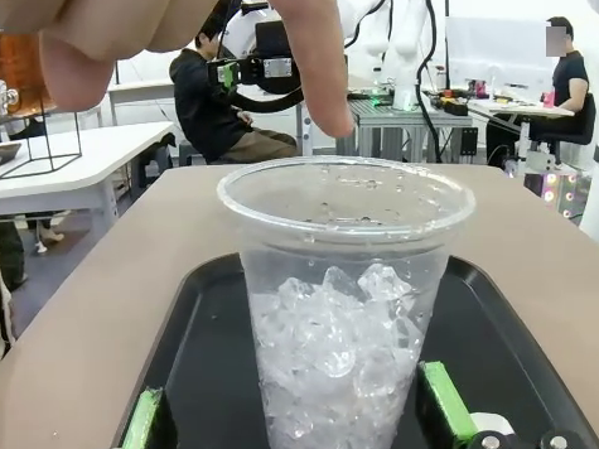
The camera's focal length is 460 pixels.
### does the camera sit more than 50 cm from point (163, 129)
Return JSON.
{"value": true}

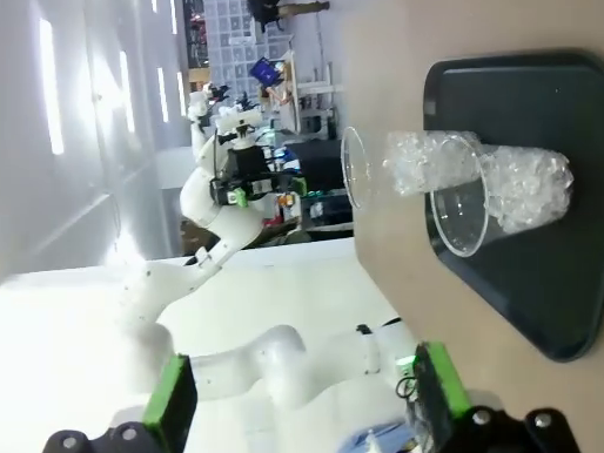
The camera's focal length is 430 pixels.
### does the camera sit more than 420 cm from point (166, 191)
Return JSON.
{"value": true}

